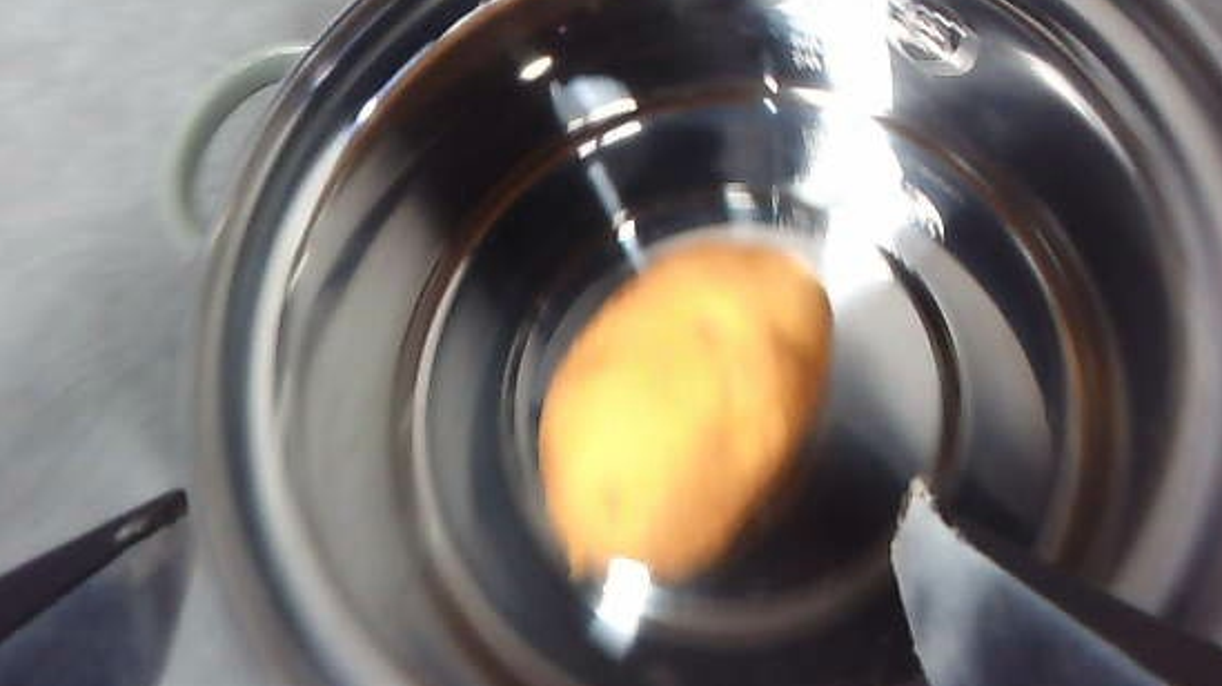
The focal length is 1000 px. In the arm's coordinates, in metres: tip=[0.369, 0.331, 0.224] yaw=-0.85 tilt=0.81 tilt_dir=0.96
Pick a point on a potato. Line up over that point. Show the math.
Potato: at (684, 406)
Spot straight below the gripper: (682, 647)
Error right in the image ≈ 0.010 m
Error up in the image ≈ 0.047 m
Image right, in the arm's axes = (cos(yaw), sin(yaw)) = (cos(-0.85), sin(-0.85)) = (0.660, -0.751)
Image up, in the arm's axes = (-sin(yaw), cos(yaw)) = (0.751, 0.660)
Move = error right × image right + error up × image up = 0.010 × (0.660, -0.751) + 0.047 × (0.751, 0.660) = (0.042, 0.024) m
Target = tip + move = (0.369, 0.331) + (0.042, 0.024) = (0.411, 0.355) m
Distance to move = √(0.042² + 0.024²) = 0.048 m
Lined up before moving (within 0.02 m)? 0.048 ≥ 0.02, so no
